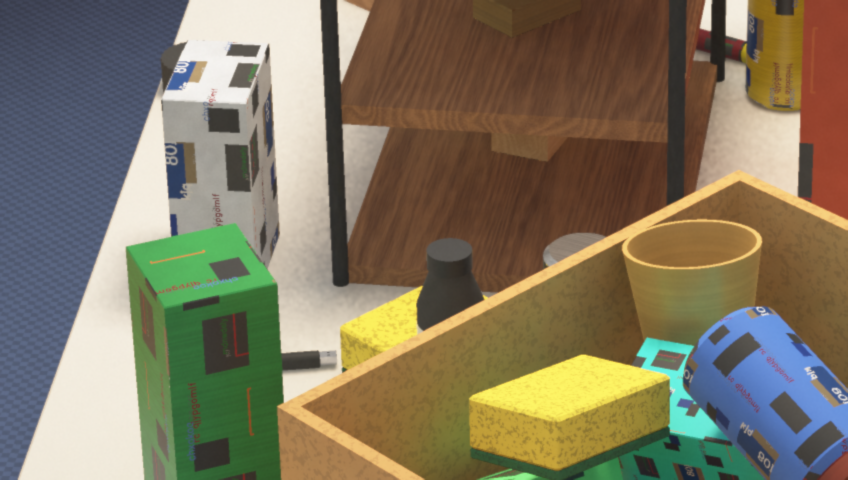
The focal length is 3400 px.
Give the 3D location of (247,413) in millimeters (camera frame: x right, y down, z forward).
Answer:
(-108, 106, 2079)

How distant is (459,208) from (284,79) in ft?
0.912

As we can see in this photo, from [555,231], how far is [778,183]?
194 mm

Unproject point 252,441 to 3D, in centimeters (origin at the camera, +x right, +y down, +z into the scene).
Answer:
(-10.5, 12.4, 209.1)

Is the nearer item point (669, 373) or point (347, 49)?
point (669, 373)

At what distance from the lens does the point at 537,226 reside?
2485 mm

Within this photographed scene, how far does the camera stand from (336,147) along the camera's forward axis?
2390 millimetres

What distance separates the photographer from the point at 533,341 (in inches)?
84.01

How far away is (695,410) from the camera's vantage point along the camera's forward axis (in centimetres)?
205.8

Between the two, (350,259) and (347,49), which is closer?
(350,259)

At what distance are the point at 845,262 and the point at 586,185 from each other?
393 millimetres

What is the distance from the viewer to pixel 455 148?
2.590 metres

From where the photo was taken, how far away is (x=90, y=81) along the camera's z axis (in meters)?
4.226

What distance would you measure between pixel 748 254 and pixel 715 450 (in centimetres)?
13.6

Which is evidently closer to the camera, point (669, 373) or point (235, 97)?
point (669, 373)

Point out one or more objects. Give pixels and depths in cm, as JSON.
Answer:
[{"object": "box", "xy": [222, 142], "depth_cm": 237.4}, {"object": "sponge", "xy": [569, 417], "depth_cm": 196.4}]

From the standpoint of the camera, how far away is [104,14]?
4386 millimetres

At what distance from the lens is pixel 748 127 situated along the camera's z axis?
2.639m
